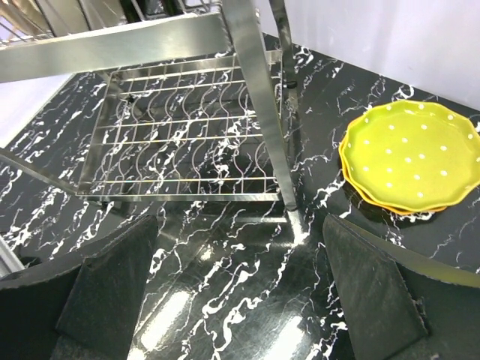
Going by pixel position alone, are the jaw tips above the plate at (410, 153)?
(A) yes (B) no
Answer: B
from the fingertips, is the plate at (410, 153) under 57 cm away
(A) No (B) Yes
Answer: B
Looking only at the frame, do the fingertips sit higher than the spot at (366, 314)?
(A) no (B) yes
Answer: B
